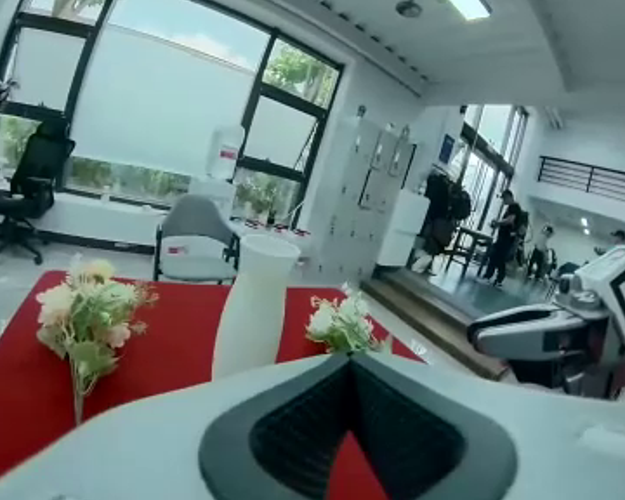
Question: What depth would a depth sensor at the camera report for the spot at pixel (x=176, y=197)?
Answer: 8.8 ft.

Question: Is the spot at pixel (x=223, y=179) nearer to the camera than the spot at pixel (x=252, y=129), or the other way round?
Answer: The spot at pixel (x=223, y=179).

Question: is the spot at pixel (x=566, y=195) behind the spot at pixel (x=214, y=236) depth-wise
Answer: Yep.

Question: How far into the scene is the spot at pixel (x=469, y=363), counting from the camera?
Answer: 6.2 ft.

Question: Based on this photo, what's the distance between the spot at pixel (x=469, y=363) and the spot at pixel (x=223, y=179)?
Answer: 8.6 ft.

Question: Judging from the image, how far is the spot at pixel (x=566, y=195) from the spot at pixel (x=379, y=243)?
Answer: 13.0 ft.

